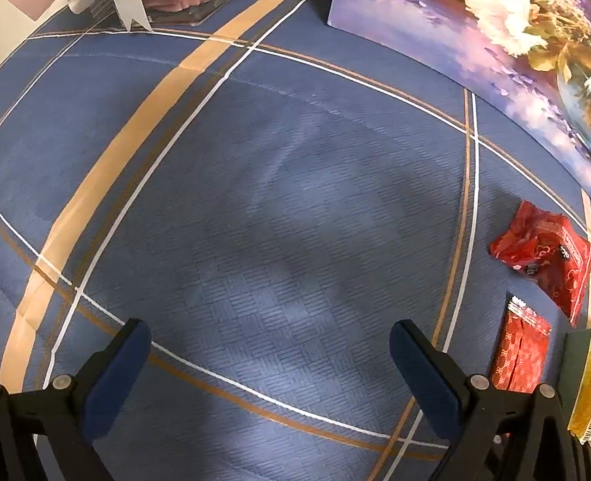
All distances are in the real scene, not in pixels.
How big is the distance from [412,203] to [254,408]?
0.142 meters

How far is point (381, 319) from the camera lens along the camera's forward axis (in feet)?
0.451

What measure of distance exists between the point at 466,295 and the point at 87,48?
0.404 m

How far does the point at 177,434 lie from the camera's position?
107mm

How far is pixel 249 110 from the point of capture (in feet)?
0.560

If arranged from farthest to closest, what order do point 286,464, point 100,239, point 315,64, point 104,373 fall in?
point 315,64 > point 100,239 > point 286,464 > point 104,373

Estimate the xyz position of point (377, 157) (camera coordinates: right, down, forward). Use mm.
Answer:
(52, -52, 169)

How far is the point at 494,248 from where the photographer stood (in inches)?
6.11

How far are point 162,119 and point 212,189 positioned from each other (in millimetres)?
69

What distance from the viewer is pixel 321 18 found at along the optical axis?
0.731 feet

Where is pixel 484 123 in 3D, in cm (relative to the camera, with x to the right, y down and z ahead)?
(17.3, -10.3, 19.8)

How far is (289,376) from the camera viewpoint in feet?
0.408

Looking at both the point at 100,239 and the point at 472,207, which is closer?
the point at 100,239

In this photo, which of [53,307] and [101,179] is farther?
[101,179]

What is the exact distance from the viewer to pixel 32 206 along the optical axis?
13.2cm

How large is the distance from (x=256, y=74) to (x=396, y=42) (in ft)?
0.465

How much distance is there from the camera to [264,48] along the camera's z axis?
196 millimetres

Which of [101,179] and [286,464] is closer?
[286,464]

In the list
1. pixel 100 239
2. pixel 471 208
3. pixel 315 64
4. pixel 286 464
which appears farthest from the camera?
pixel 315 64

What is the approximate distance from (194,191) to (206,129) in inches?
1.76

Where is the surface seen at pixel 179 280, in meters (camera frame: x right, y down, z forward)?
(-0.058, 0.020, 0.133)

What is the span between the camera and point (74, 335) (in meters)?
0.114

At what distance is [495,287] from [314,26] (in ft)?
0.872
